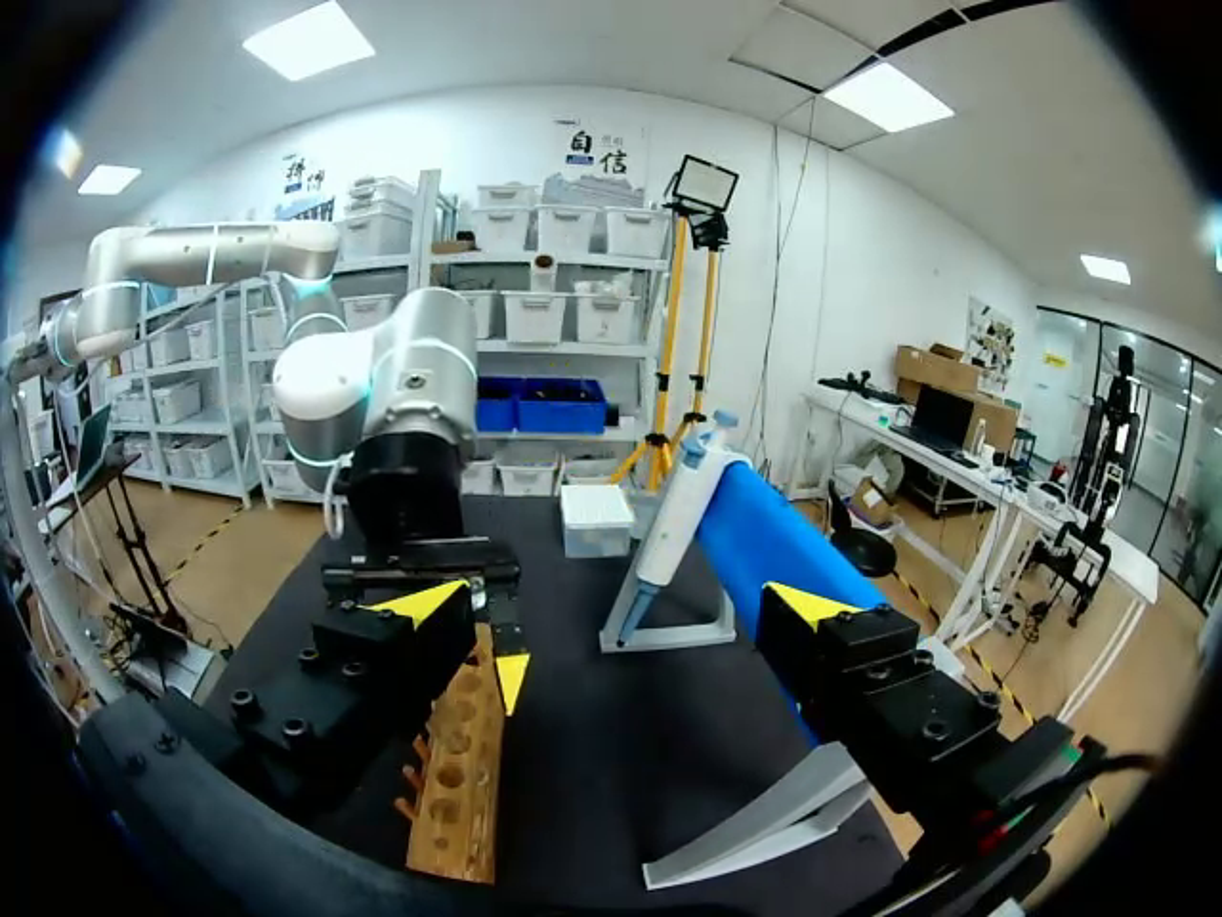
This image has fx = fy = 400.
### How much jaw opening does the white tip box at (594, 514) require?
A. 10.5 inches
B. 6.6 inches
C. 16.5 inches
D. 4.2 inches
D.

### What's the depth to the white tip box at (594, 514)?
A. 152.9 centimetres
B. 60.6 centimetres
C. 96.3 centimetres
B.

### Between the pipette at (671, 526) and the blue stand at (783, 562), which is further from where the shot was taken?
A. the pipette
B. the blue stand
A.

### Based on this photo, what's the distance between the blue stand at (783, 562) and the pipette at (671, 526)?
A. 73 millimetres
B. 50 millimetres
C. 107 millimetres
C.

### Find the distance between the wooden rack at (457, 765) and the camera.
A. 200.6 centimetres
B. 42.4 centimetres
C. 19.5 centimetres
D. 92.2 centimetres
C.

